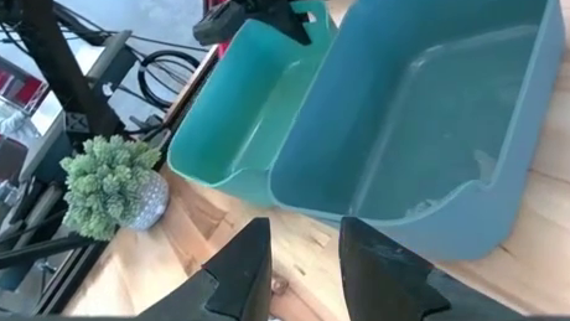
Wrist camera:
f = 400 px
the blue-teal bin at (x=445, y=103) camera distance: 316 mm.
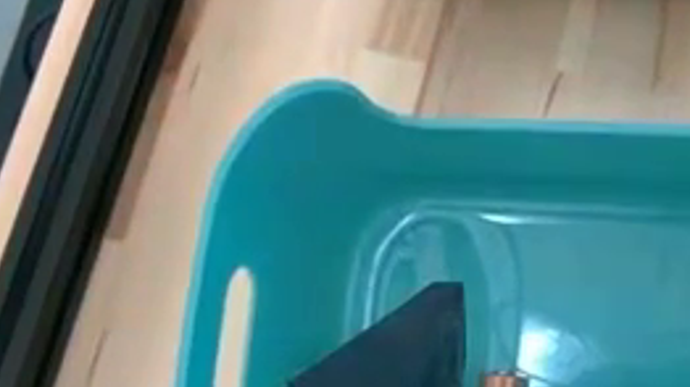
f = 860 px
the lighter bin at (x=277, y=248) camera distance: 249 mm.
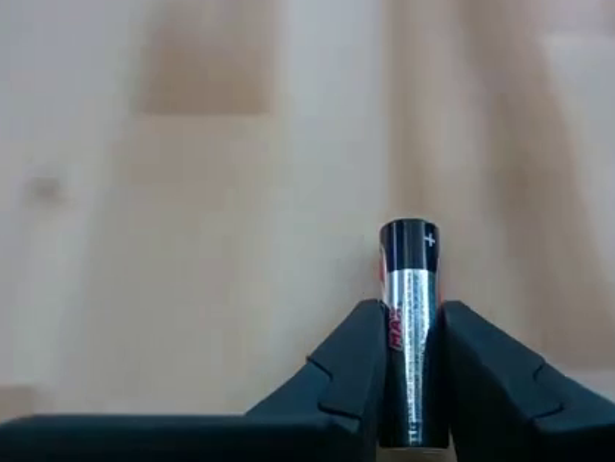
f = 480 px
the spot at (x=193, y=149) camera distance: 121 mm.
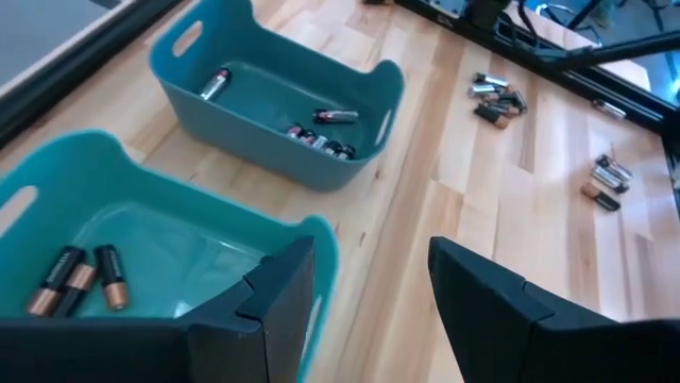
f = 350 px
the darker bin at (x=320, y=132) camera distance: 374 mm.
